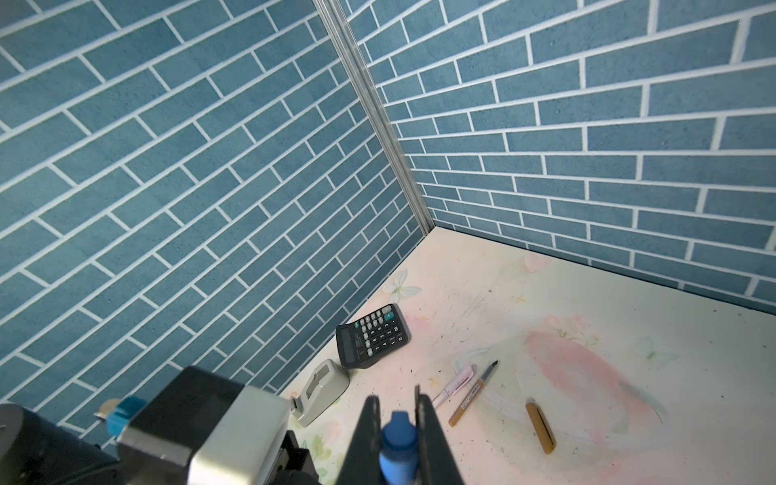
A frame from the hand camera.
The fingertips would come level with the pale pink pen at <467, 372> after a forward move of 26.9 centimetres.
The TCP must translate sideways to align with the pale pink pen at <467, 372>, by 12.8 centimetres to the right.
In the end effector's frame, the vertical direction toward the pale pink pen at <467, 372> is down.
